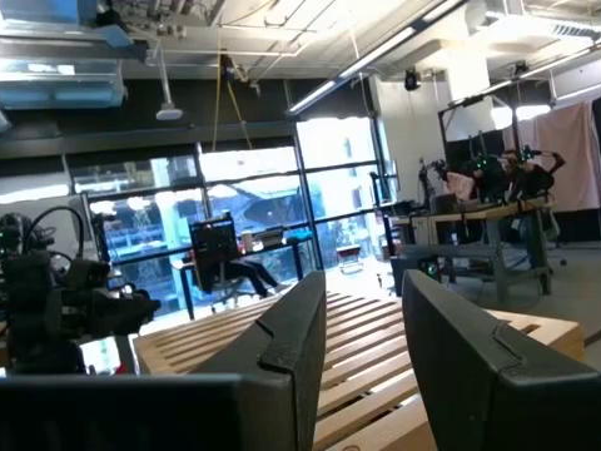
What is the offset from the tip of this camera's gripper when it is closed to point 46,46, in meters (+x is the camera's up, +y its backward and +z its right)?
(1.434, -3.270, -2.018)

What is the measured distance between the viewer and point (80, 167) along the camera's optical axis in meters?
4.09

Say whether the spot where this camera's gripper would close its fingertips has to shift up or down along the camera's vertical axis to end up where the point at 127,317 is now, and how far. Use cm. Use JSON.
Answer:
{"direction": "down", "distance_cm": 10.7}

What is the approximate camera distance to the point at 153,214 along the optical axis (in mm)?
4231

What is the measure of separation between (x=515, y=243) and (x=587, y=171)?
100.6 centimetres

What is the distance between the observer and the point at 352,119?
16.164 feet

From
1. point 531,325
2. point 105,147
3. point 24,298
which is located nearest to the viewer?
point 531,325

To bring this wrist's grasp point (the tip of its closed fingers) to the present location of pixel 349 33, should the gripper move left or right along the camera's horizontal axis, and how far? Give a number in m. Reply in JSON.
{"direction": "right", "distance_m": 0.478}

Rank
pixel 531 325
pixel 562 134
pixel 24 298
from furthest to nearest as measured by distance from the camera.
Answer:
pixel 562 134
pixel 24 298
pixel 531 325

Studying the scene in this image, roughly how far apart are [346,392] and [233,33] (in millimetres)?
4025

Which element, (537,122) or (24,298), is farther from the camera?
(537,122)

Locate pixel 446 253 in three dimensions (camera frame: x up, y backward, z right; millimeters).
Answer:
(-214, -3011, 1116)

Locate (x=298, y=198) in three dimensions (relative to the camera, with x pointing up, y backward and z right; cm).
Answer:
(31.0, -469.2, -0.7)

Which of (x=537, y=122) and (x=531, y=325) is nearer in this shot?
(x=531, y=325)

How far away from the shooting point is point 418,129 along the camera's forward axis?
15.897ft

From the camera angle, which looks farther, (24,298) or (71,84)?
(71,84)

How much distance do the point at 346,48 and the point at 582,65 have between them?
2.76 m

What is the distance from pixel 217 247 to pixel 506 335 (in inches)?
139.40

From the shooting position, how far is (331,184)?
4784 millimetres

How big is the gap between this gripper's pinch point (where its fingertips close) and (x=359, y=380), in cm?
16.3

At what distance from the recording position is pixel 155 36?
3.45m

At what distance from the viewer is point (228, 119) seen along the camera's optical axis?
4.58m

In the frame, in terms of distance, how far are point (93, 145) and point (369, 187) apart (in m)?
2.98

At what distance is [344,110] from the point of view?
16.103 feet

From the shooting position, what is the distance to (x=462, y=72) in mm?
4635

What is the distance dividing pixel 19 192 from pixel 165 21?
209.5cm

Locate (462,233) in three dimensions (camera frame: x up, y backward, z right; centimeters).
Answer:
(-6.2, -300.6, 124.3)
